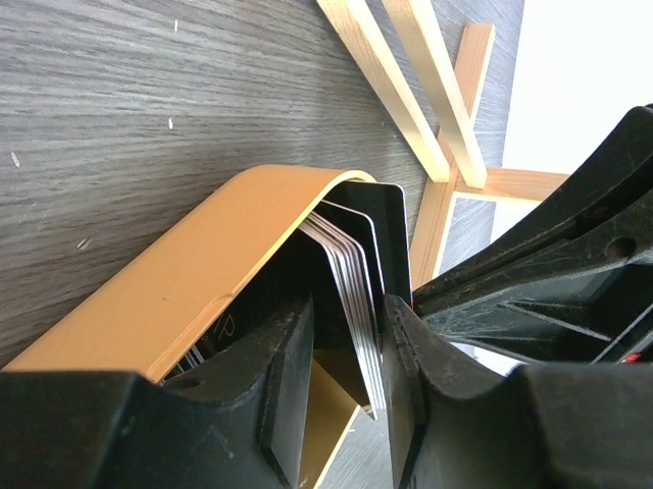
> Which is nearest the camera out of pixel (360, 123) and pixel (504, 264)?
I'd say pixel (504, 264).
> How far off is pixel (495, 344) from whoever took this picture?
Maybe 18 cm.
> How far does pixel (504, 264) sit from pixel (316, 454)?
~10 cm
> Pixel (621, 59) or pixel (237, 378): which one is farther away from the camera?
It's pixel (621, 59).
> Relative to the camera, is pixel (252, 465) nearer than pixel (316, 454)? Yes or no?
Yes.
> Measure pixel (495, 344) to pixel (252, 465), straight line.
I get 14 cm.
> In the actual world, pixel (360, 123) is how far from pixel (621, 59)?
Close to 51 cm.
